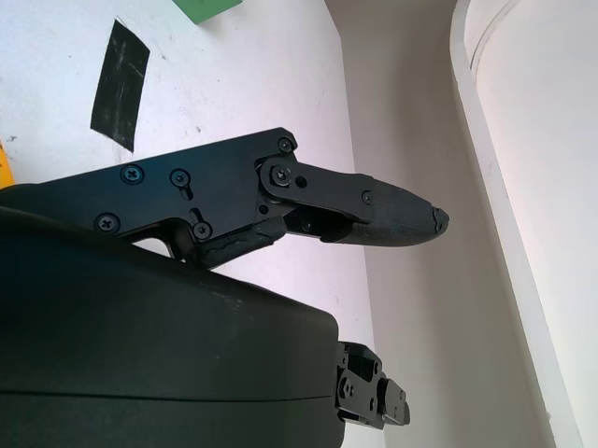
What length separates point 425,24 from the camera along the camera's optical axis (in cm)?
111.1

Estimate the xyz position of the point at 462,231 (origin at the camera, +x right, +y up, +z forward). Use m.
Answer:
(0.363, -0.016, 0.857)

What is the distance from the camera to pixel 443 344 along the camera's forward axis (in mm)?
782

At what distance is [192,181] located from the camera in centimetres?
8.2

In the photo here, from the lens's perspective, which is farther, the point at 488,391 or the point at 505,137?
the point at 505,137

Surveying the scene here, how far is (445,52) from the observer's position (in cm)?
106.6

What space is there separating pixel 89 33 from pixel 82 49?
0.01 m

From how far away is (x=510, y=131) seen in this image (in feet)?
3.07

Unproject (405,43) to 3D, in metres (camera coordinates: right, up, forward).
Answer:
(0.304, 0.557, 1.118)

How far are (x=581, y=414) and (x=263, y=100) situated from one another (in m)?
0.84

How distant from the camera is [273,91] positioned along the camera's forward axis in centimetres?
47.6

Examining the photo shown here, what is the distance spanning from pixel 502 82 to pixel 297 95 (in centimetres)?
71.1

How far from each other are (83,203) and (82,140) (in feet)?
0.49

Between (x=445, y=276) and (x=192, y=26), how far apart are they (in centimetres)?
71.6

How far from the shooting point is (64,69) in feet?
0.62

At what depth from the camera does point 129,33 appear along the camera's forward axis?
241 mm

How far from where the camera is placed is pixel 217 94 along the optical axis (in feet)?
1.10

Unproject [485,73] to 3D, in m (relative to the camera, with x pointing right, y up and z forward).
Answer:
(0.501, 0.426, 1.023)

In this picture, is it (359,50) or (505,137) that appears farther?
(359,50)

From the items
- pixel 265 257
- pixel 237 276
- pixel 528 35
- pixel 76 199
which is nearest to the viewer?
pixel 76 199

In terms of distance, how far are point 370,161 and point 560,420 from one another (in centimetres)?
69.5

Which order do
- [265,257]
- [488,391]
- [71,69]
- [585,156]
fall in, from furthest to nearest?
[585,156] > [488,391] > [265,257] > [71,69]
